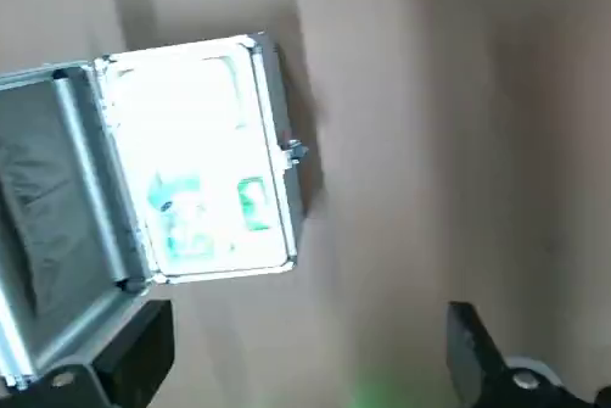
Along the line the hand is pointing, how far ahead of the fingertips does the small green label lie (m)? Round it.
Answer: approx. 0.36 m
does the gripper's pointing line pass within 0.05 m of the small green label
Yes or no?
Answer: no
